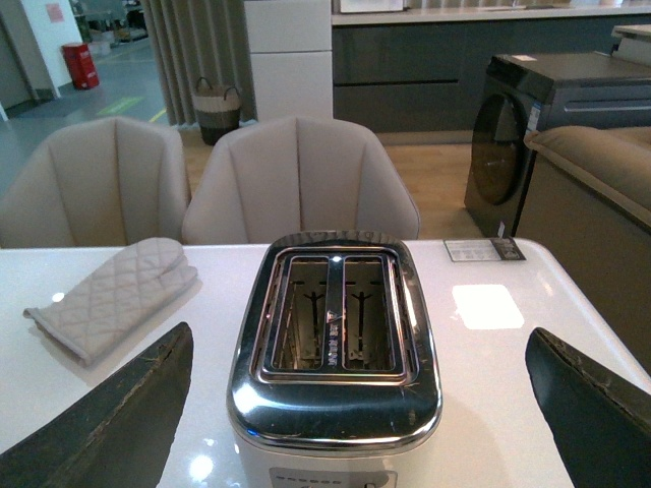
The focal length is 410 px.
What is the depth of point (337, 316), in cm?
34.2
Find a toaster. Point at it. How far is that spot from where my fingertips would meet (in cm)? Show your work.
Where the fingertips would meet: pixel (357, 339), depth ≈ 10.0 cm
Toaster: pixel (336, 401), depth ≈ 27.2 cm
Forward = object depth − fingertip depth = 27.2 − 10.0 = 17.2 cm
Right of the fingertips ≈ -0.1 cm
Down from the fingertips ≈ 8.0 cm
Total distance = √(forward² + right² + down²) = √(17.2² + (-0.1)² + 8.0²) = 19.0 cm
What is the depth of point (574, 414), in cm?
8.4
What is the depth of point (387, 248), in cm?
42.0
